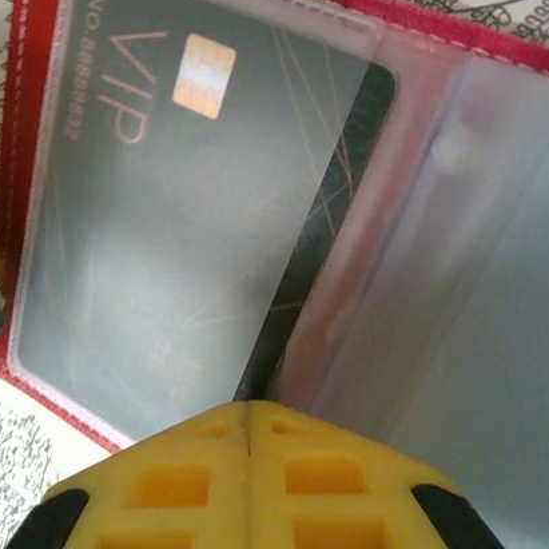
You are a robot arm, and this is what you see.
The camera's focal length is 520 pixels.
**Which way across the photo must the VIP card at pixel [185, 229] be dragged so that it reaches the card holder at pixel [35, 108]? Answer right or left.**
left

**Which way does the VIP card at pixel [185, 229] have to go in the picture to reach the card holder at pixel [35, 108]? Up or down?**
up

